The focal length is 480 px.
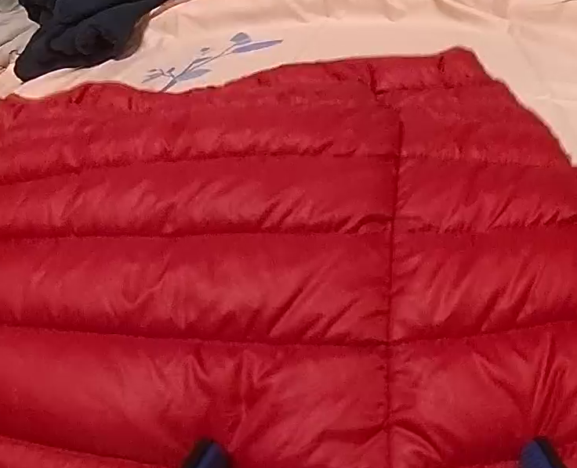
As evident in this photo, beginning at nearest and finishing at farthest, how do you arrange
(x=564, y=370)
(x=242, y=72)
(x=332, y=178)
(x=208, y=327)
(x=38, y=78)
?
(x=564, y=370) < (x=208, y=327) < (x=332, y=178) < (x=242, y=72) < (x=38, y=78)

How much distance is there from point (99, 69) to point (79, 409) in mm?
666

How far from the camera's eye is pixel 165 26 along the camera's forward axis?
2.298 feet

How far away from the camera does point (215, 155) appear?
17.6cm

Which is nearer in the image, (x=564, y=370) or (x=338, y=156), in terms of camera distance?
(x=564, y=370)

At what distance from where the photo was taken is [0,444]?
0.136m

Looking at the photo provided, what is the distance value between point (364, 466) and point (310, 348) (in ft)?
0.111

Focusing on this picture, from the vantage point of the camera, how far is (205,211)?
0.154 metres

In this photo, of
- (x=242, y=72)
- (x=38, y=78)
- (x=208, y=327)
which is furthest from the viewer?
(x=38, y=78)

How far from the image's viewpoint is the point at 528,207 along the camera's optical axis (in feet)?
0.471

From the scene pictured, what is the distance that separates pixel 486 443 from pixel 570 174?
11.1 cm

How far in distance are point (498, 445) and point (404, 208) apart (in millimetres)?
77

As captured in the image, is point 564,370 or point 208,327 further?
point 208,327

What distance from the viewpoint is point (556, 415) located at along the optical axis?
3.93 inches

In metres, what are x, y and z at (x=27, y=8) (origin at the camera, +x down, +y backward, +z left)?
(-0.441, -0.743, 0.502)

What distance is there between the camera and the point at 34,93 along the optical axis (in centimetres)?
65.9

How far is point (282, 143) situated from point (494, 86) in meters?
0.131

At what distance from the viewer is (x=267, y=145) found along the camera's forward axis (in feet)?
0.576

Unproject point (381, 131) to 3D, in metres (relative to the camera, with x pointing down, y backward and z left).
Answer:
(-0.039, -0.176, -0.033)

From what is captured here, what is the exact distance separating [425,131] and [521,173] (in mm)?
40

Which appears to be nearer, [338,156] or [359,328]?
[359,328]

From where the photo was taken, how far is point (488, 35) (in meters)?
0.509

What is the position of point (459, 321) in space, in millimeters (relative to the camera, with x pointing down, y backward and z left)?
(22, -120, -45)
